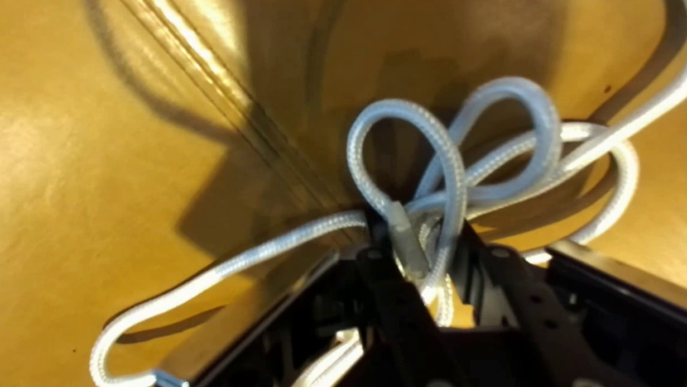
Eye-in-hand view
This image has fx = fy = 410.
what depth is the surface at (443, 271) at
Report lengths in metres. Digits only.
0.150
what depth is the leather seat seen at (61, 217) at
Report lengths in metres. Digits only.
0.159
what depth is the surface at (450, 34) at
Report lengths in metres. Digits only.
0.130
